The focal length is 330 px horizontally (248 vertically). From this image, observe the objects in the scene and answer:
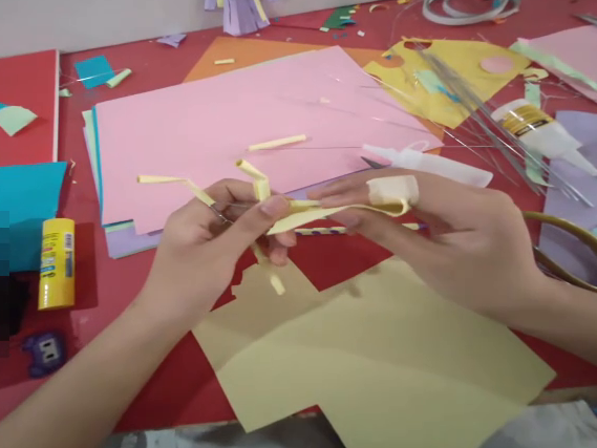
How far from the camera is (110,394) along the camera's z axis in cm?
19.5

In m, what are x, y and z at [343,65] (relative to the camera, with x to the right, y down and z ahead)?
(0.051, -0.238, 0.356)

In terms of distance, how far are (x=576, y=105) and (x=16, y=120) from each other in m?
0.58

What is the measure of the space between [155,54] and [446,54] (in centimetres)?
34.9

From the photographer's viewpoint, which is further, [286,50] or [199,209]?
[286,50]

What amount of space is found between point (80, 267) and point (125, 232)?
0.05 meters

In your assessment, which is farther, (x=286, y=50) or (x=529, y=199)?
(x=286, y=50)

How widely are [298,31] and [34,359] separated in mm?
523

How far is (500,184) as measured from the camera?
1.012ft

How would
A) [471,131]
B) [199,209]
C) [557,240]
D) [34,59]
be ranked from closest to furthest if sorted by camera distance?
[199,209] < [557,240] < [471,131] < [34,59]

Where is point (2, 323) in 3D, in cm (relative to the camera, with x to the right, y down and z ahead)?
(-22.6, 10.2, 23.5)

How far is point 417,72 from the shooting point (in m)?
0.35

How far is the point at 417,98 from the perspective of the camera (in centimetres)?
34.0

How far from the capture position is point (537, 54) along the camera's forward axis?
0.36 metres

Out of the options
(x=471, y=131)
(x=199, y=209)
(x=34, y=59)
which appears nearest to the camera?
(x=199, y=209)

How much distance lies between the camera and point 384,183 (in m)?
0.17

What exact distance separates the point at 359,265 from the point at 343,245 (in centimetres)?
2.3

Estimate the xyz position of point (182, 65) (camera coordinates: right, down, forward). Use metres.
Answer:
(-0.143, -0.260, 0.362)

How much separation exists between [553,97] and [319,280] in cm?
32.6

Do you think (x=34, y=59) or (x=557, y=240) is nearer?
(x=557, y=240)

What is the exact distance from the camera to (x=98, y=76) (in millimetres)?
356

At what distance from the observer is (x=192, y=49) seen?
1.229ft

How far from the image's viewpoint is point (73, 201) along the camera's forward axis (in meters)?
0.30
